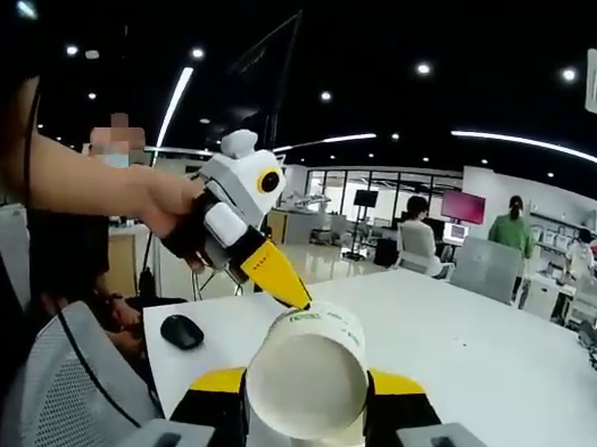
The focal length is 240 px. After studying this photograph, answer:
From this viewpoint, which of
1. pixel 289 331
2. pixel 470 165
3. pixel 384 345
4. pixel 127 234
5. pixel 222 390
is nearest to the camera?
pixel 222 390

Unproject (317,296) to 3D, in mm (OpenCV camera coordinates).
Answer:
(57, 216, 689)

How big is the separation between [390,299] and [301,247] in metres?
4.462

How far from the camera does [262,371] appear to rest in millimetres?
84

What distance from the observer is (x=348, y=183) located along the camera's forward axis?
18.947 ft

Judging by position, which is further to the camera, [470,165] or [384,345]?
[470,165]

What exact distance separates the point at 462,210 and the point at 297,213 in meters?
3.367

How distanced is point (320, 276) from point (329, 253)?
1.737m

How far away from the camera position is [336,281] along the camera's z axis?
85.9cm

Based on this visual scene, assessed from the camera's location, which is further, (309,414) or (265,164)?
(265,164)

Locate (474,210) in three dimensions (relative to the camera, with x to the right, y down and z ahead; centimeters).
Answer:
(221.0, -24.0, 243.8)

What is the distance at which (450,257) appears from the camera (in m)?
2.950

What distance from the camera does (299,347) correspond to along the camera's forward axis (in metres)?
0.086

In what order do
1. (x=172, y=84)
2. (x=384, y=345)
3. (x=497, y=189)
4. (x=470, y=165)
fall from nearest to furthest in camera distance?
(x=384, y=345), (x=172, y=84), (x=497, y=189), (x=470, y=165)

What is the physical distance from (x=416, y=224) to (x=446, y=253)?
57.38 inches

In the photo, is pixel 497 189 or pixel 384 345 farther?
pixel 497 189

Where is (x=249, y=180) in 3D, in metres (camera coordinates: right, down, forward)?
(-0.047, -0.042, 0.226)

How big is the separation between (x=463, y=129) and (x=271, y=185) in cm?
417.7

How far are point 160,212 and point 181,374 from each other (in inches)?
9.81

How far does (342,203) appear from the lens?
18.429 feet

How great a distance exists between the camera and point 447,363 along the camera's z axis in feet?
1.180

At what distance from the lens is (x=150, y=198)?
0.214 meters

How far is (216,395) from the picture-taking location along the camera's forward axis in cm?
6.9
